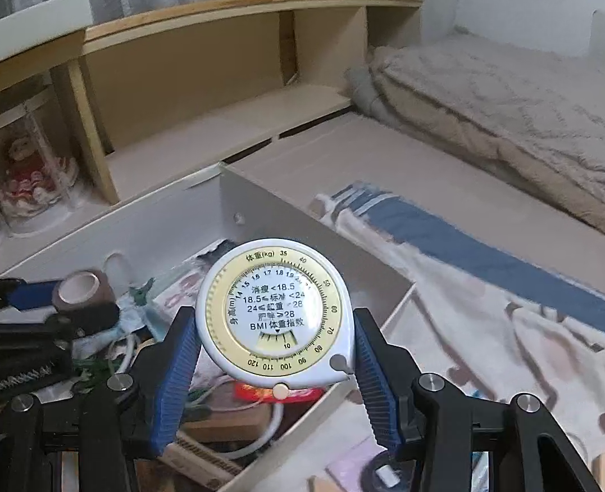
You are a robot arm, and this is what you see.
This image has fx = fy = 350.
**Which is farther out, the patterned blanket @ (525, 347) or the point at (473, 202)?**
the point at (473, 202)

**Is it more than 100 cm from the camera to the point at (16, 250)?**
no

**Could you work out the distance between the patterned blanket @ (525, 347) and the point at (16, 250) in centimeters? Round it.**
around 72 cm

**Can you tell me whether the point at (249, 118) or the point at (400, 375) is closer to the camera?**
the point at (400, 375)

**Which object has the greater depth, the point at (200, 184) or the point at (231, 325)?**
the point at (200, 184)

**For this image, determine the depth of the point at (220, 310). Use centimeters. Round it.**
around 11 cm

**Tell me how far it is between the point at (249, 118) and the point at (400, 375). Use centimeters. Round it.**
around 75 cm

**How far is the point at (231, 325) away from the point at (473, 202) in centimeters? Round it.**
around 56 cm

